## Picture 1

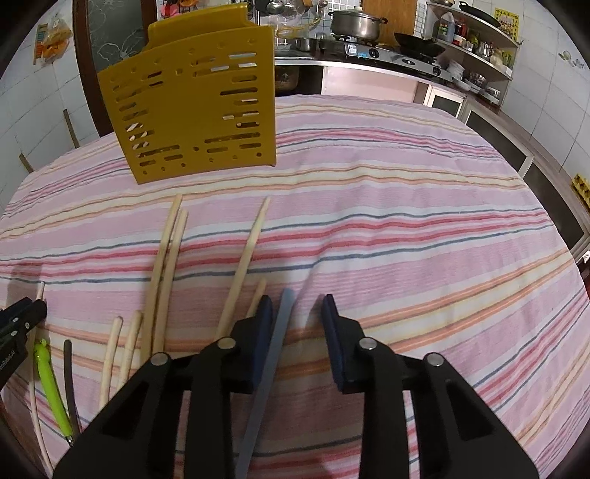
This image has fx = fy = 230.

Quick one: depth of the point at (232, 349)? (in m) 0.075
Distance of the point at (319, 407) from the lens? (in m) 0.092
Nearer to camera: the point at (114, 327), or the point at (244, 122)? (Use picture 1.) point at (114, 327)
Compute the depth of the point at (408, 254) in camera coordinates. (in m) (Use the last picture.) 0.146
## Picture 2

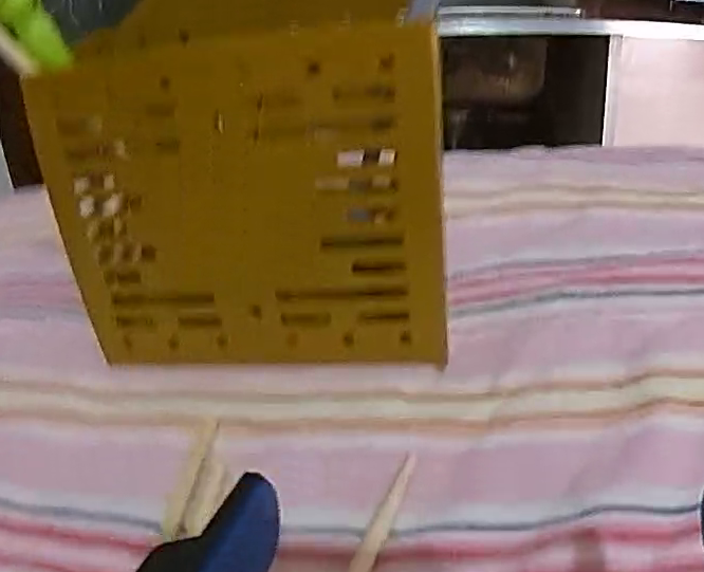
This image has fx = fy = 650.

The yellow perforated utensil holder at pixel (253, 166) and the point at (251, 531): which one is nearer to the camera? point at (251, 531)
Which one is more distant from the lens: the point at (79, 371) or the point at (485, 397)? point at (79, 371)
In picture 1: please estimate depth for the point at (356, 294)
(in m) 0.129
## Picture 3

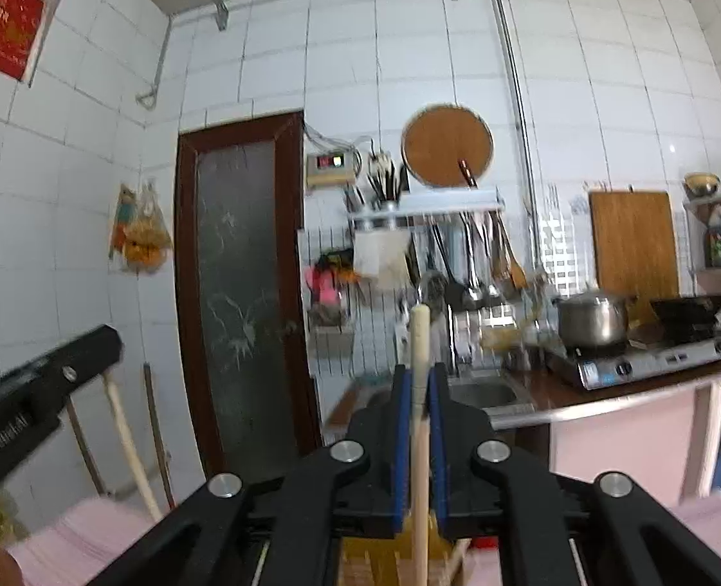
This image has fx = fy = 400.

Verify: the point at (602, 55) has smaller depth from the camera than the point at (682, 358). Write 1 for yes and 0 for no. 0
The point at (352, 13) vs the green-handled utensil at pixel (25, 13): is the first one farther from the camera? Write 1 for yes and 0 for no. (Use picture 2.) 1
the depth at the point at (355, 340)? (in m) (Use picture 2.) 0.253
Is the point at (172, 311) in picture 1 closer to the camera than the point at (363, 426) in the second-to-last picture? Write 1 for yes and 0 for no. 1
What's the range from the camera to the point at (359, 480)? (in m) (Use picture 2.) 0.205
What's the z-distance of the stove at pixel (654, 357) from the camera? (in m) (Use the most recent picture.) 0.951
